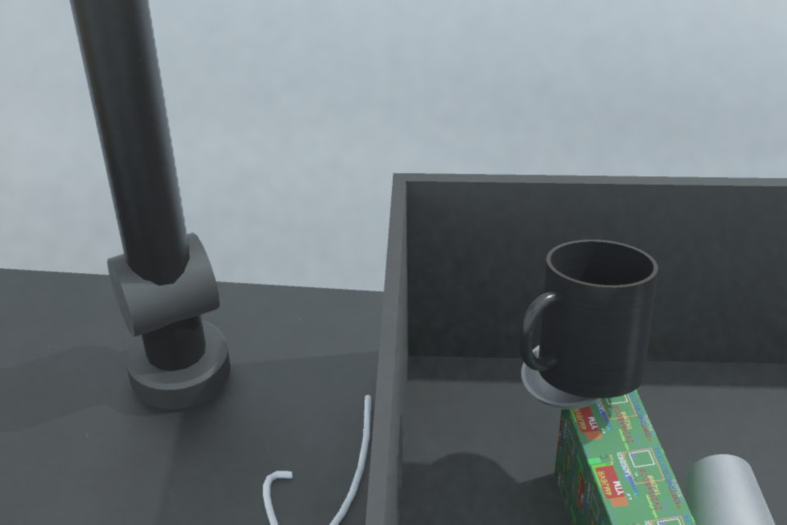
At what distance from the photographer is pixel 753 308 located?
1.110 metres

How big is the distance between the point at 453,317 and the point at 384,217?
1.386 feet

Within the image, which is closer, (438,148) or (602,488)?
(602,488)

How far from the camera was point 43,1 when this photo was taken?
1.380 metres

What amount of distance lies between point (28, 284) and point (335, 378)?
0.368 meters

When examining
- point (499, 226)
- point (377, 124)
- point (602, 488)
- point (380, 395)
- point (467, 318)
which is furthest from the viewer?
point (377, 124)

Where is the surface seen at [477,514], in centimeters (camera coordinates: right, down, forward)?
(7.3, 22.0, 102.4)

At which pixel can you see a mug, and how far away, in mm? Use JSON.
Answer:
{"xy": [593, 318], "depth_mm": 894}

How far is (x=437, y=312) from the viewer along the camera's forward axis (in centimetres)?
113.3

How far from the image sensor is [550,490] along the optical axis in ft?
3.422

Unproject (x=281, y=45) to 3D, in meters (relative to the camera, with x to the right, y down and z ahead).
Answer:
(-0.132, -0.255, 1.384)

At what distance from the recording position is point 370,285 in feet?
5.303

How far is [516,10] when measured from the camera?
4.333ft

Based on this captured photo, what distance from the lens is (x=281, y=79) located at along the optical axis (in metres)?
1.415

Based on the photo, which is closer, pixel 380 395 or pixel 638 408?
pixel 380 395

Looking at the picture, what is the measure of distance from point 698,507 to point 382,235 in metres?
0.698

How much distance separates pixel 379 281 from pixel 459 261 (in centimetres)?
52.9

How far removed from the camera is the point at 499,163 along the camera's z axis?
1.460 meters
